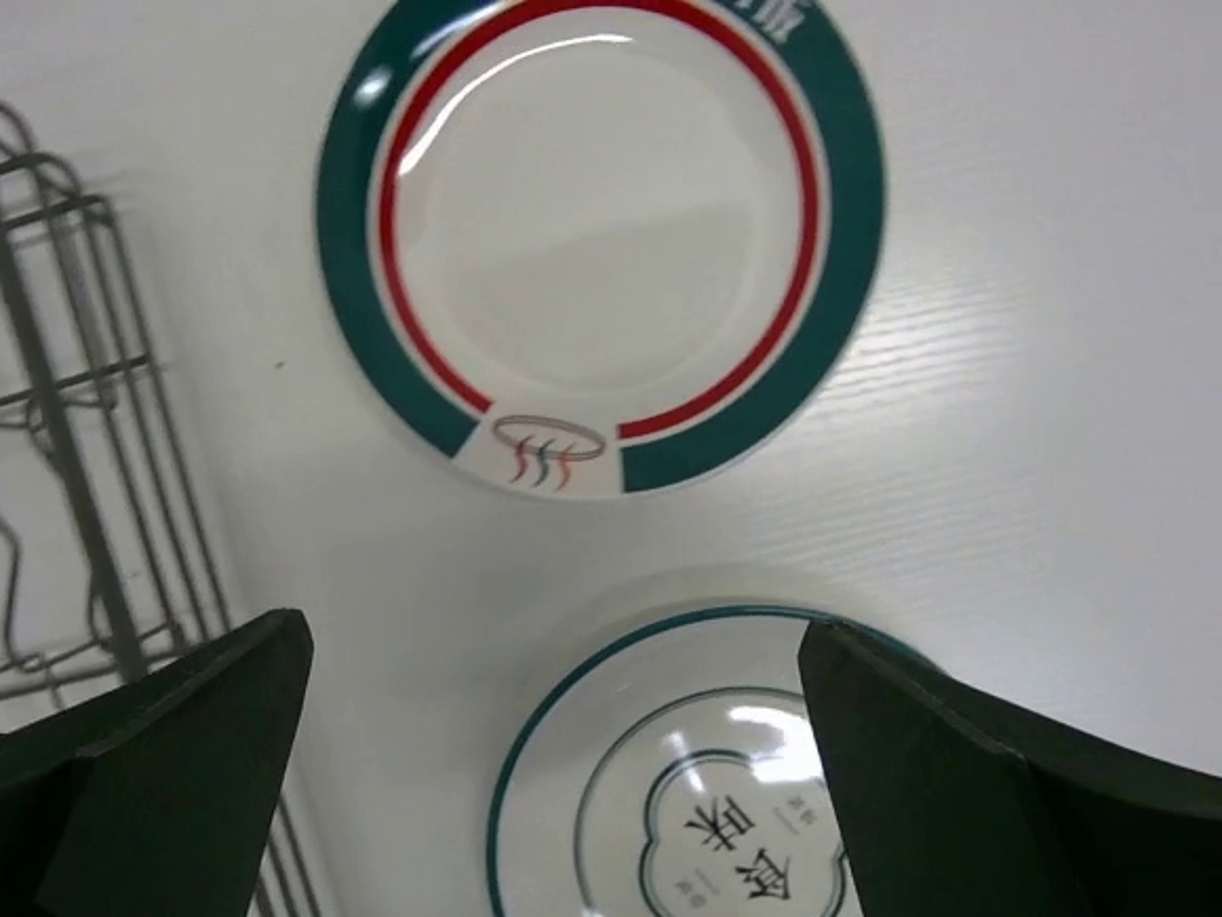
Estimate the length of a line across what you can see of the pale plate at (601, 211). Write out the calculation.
Physical span ≈ 20.1 cm
Opposite edges: (321, 249), (877, 249)
Span in pixels = 877 - 321 = 556 px
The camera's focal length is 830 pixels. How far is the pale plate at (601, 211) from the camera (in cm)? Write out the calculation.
Distance from the camera = focal length · physical span / span in pixels = 830 · 20.1 / 556 = 30.0 cm
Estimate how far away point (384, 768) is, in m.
0.33
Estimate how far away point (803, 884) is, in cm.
32.0
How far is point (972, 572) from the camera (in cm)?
30.3
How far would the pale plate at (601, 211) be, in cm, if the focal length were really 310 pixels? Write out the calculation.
Distance from the camera = focal length · physical span / span in pixels = 310 · 20.1 / 556 = 11.2 cm
